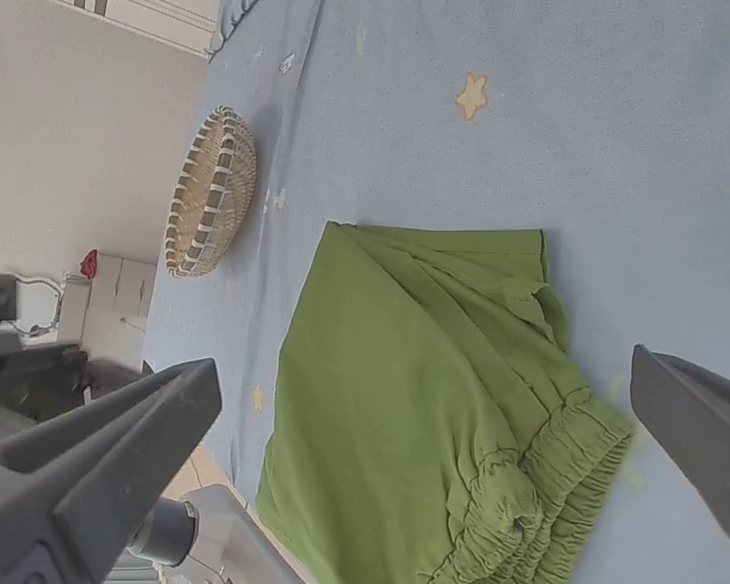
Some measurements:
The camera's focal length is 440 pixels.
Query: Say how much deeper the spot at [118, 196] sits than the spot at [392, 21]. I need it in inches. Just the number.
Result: 98.7
